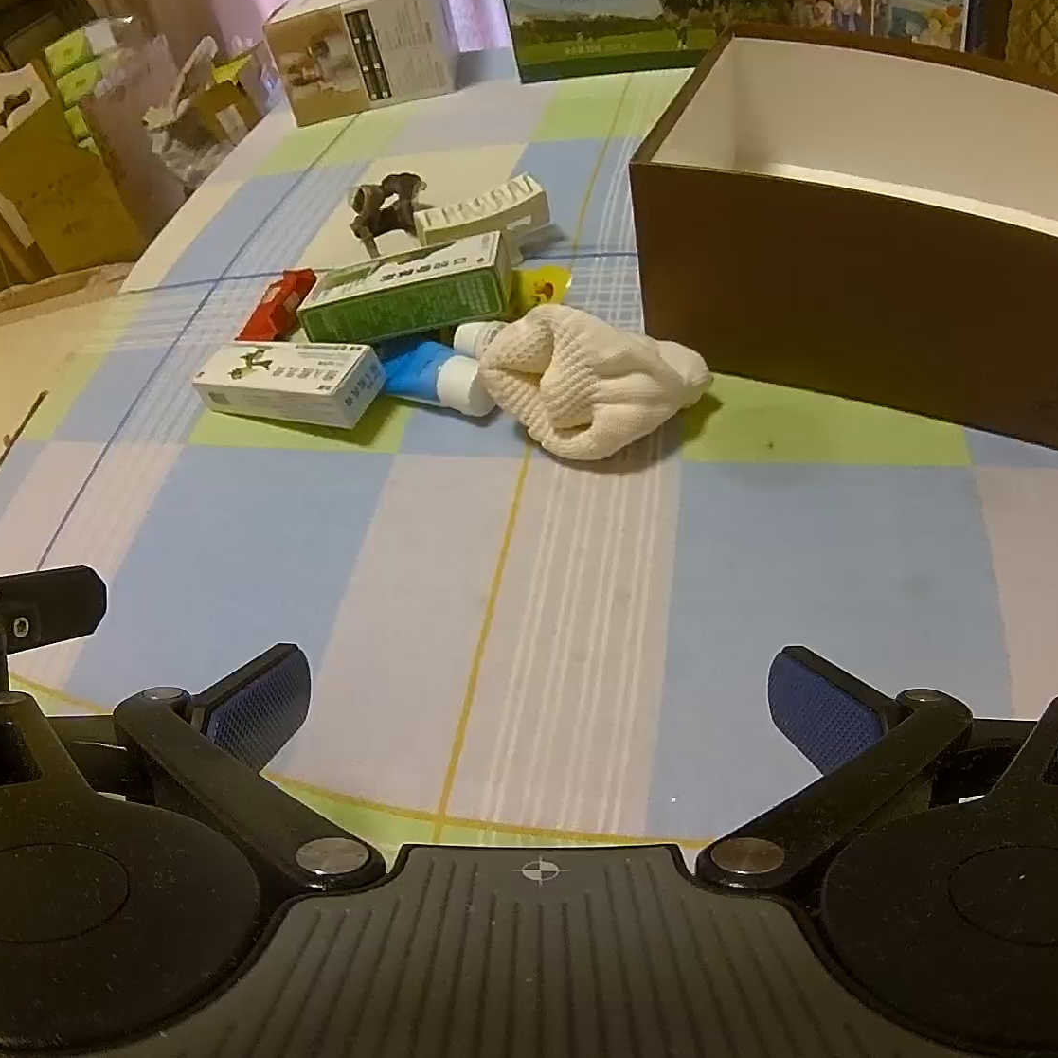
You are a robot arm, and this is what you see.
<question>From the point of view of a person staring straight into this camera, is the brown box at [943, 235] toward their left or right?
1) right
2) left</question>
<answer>2</answer>
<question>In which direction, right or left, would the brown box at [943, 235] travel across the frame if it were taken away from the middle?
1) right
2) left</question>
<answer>1</answer>
